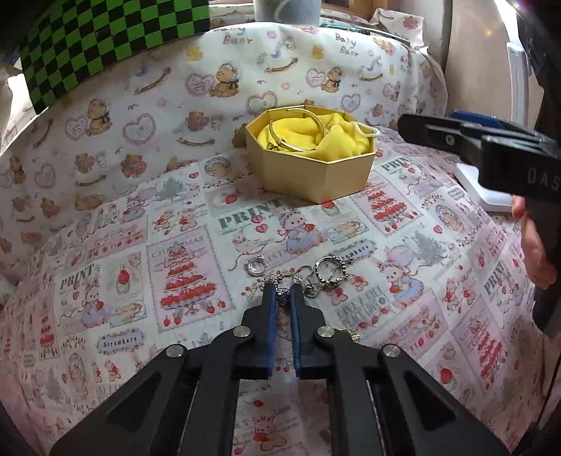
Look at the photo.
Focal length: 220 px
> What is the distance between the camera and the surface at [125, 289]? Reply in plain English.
The depth of the surface at [125, 289] is 5.0 in.
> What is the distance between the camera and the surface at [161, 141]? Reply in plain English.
The depth of the surface at [161, 141] is 7.3 in.
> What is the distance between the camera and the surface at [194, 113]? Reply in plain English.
The depth of the surface at [194, 113] is 7.1 in.
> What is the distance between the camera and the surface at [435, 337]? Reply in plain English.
The depth of the surface at [435, 337] is 4.1 in.
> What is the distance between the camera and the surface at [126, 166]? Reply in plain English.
The depth of the surface at [126, 166] is 7.1 in.
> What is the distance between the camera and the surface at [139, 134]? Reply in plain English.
The depth of the surface at [139, 134] is 6.5 in.
